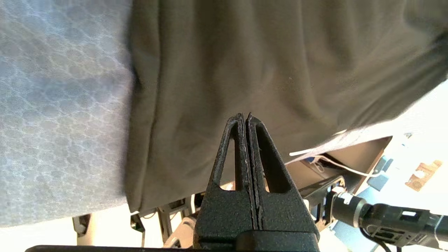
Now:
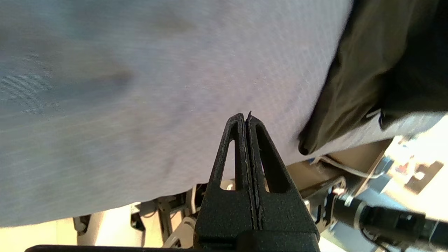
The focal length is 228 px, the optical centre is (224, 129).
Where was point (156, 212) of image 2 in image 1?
[155, 213]
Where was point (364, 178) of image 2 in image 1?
[364, 177]
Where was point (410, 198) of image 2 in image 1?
[411, 195]
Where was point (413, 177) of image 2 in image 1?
[413, 175]
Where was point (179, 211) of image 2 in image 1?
[179, 212]
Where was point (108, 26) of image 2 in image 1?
[97, 26]
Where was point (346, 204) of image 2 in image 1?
[345, 202]
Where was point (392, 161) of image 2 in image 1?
[391, 159]
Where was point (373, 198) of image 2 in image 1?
[374, 196]
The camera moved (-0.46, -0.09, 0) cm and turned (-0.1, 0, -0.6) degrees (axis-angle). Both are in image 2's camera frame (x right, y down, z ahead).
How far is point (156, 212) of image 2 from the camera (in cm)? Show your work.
Match in image 1: (155, 213)
Lens distortion: small
Without the rotation = (155, 213) rotated by (0.1, 0, 0.6) degrees = (154, 212)
Parallax in x = 154 - 156 = -2 px, too small to triangulate
Estimated depth ~ 73.1 cm
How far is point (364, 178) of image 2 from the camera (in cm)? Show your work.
Match in image 1: (364, 177)
Lens distortion: small
Without the rotation = (364, 177) rotated by (0.1, 0, 0.6) degrees = (363, 178)
Parallax in x = 363 - 364 = -1 px, too small to triangulate
Estimated depth ~ 109.3 cm
